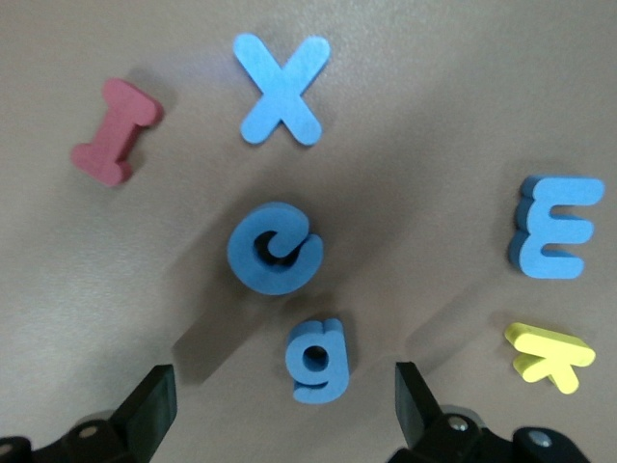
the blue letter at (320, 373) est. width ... 2.4 centimeters.
